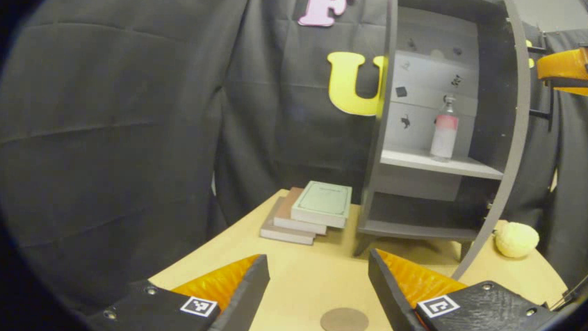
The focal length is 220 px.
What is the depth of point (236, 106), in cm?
100.5
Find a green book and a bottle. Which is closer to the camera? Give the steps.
Green book: at (321, 207), depth ≈ 65.8 cm
Bottle: at (447, 120), depth ≈ 51.1 cm
Depths: 51.1 < 65.8
Answer: bottle
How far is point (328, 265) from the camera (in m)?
0.528
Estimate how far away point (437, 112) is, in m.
0.711
